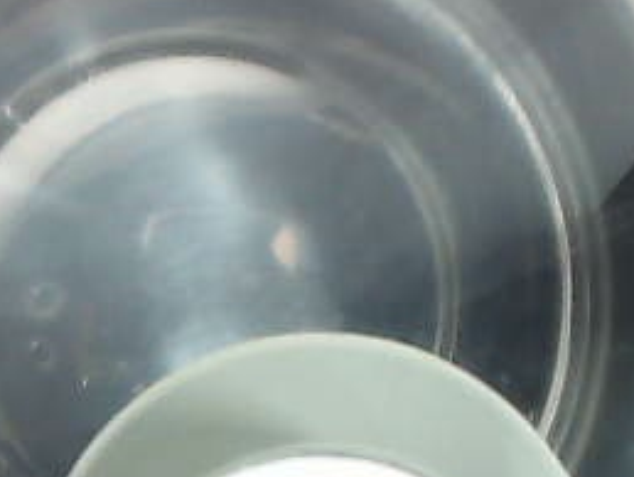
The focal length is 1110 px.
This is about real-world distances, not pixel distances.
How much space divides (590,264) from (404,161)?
5.4 cm

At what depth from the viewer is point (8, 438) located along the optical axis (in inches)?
10.92

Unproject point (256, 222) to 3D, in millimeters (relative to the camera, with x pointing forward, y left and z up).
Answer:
(291, 16, 4)

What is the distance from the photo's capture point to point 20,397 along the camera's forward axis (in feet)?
0.91

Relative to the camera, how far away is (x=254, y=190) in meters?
0.29

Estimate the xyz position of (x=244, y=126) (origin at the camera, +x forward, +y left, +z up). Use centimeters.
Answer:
(28.1, 1.8, 2.8)

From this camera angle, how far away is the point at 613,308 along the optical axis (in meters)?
0.27

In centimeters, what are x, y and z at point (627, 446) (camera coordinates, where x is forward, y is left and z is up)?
(26.6, -7.5, -5.0)

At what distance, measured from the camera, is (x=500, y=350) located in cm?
29.0

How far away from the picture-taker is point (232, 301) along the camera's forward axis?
28.9cm

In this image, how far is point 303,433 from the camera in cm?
12.2

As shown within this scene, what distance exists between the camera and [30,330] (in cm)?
27.8

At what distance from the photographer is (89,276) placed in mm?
283
